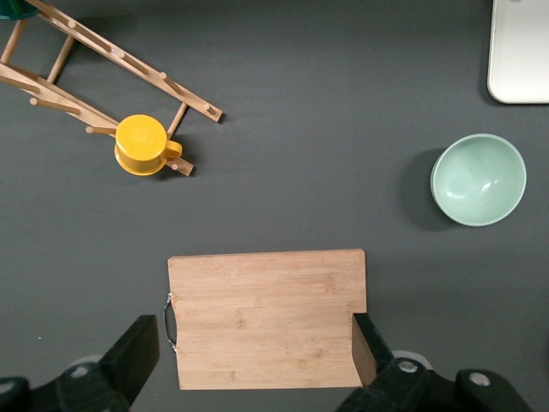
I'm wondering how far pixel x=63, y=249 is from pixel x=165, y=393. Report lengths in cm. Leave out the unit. 31.7
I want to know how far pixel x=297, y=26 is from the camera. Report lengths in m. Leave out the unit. 0.528
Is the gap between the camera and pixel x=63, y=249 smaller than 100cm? Yes.
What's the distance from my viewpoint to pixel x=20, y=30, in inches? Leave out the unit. 20.2
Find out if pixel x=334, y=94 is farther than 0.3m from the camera Yes.
